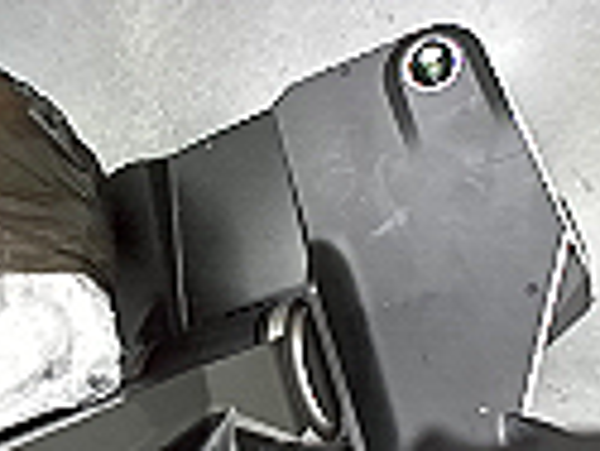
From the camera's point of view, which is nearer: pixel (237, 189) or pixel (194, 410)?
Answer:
Pixel (194, 410).
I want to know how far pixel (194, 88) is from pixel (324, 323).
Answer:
25.5in.
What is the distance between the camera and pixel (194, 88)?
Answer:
34.5in.
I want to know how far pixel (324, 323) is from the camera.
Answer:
15.4in.
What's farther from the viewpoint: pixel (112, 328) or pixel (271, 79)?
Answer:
Pixel (271, 79).
